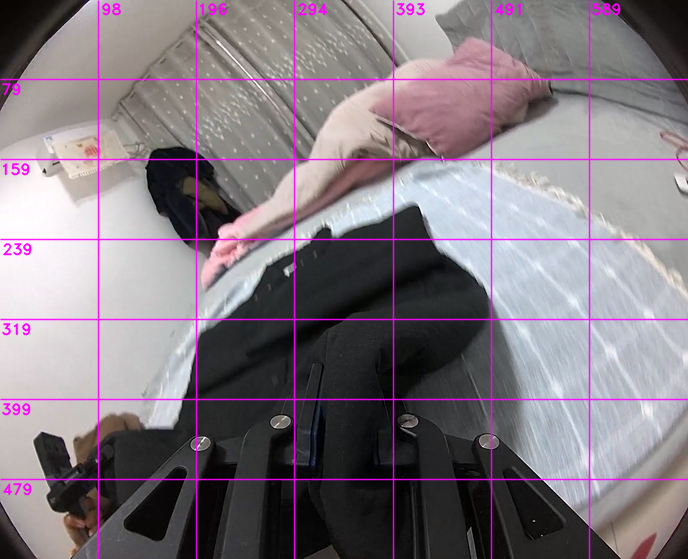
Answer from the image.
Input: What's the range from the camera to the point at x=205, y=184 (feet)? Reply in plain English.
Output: About 6.3 ft.
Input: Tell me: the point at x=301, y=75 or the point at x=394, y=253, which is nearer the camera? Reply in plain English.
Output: The nearer one is the point at x=394, y=253.
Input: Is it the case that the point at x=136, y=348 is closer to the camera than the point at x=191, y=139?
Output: Yes
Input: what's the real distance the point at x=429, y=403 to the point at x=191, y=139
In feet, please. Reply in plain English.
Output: My estimate is 8.8 ft.
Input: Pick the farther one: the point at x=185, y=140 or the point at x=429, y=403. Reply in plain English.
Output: The point at x=185, y=140 is deeper.
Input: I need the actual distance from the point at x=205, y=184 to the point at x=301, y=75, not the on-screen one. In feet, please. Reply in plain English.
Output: Straight line: 4.1 ft.
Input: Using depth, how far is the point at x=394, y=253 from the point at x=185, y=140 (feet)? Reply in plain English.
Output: About 8.3 ft apart.
